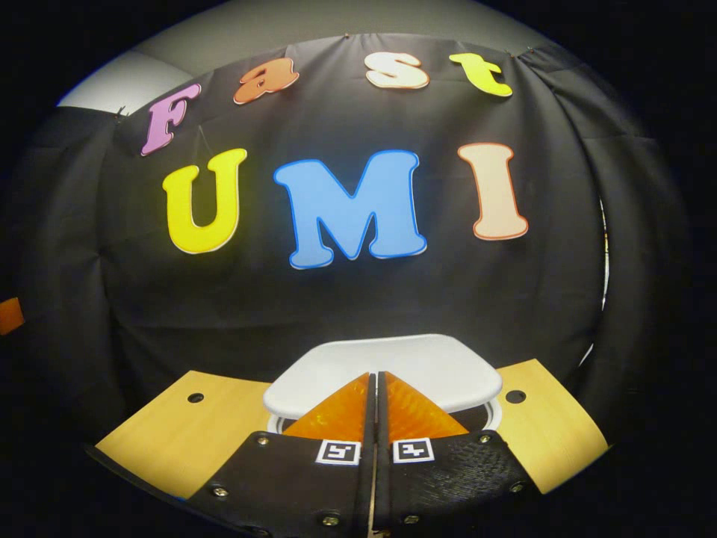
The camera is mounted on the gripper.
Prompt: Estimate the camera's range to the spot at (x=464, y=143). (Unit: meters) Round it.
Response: 0.48 meters

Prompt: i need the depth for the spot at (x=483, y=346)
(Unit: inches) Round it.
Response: 22 inches

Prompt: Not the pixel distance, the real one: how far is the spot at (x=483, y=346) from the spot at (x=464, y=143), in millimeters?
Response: 624 millimeters

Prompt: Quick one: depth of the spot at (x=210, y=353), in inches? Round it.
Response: 22 inches

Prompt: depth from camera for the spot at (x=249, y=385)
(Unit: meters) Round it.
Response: 0.52 meters

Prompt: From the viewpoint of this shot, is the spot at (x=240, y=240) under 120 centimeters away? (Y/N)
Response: Y

